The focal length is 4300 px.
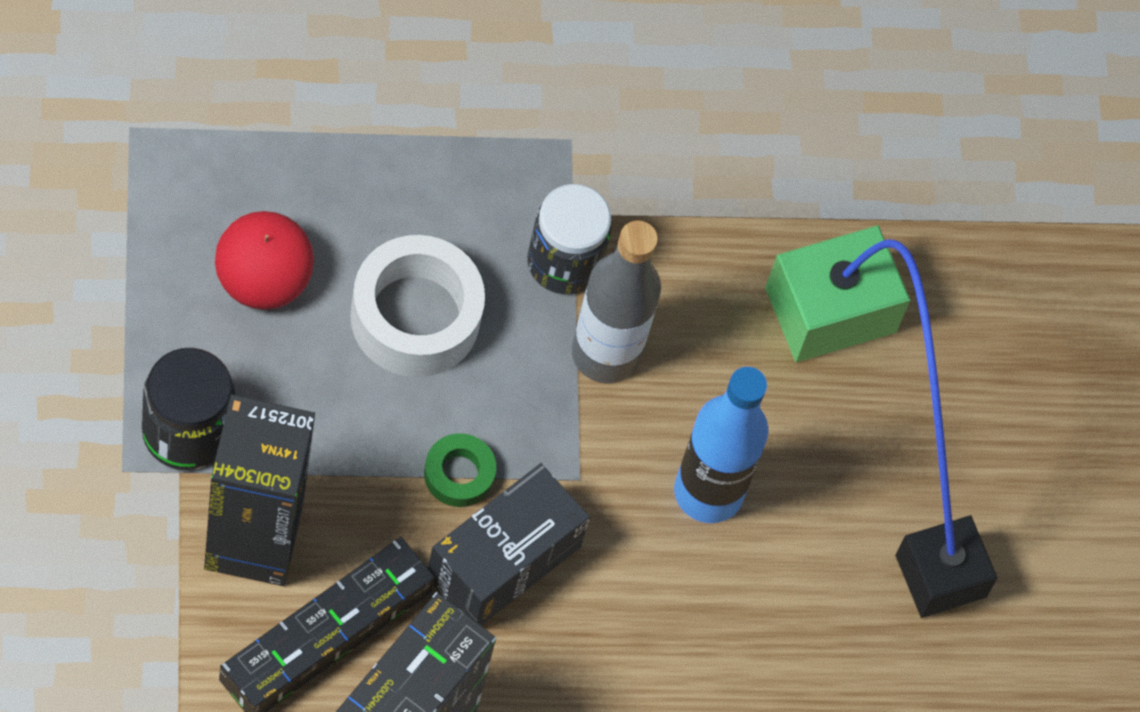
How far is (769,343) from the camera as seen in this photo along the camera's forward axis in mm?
3696

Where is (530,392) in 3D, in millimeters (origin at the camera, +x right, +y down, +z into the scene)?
(-34, 31, 3652)

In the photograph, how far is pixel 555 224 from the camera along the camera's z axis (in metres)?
3.609

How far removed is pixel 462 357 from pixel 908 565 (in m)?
0.417

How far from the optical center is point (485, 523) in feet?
11.562

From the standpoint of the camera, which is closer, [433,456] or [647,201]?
[433,456]

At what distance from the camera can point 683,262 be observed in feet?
12.197

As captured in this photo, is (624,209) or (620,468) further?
(624,209)

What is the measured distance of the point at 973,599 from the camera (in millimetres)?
3612

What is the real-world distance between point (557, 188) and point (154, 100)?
1114 millimetres

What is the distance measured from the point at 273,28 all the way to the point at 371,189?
101.3cm

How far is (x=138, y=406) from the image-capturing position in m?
3.609

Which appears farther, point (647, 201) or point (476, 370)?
point (647, 201)

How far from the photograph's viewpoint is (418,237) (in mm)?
3646

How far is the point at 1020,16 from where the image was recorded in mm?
4795

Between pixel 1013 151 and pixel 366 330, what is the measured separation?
131.1 centimetres

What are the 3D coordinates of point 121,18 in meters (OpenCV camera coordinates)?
(-0.488, -0.367, 4.676)
